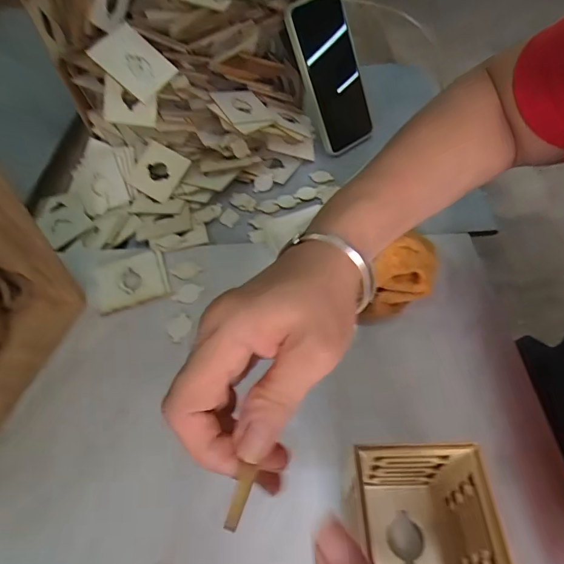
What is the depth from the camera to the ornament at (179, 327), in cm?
37.9
